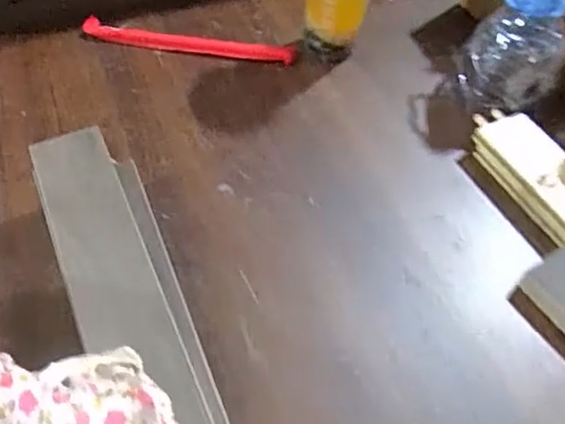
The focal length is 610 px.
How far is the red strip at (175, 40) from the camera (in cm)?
72.4
